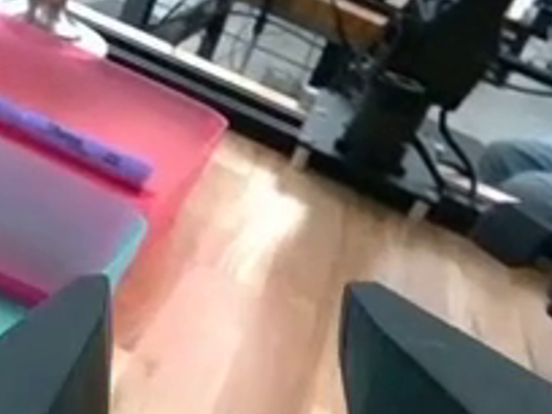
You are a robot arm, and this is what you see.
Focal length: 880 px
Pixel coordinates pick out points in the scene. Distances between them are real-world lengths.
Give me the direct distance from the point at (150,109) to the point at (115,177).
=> 50 millimeters
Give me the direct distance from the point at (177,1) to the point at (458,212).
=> 1479 millimeters
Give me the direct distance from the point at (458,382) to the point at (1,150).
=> 342 millimeters
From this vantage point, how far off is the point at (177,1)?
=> 2097 millimeters
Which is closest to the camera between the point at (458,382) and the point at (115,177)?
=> The point at (458,382)
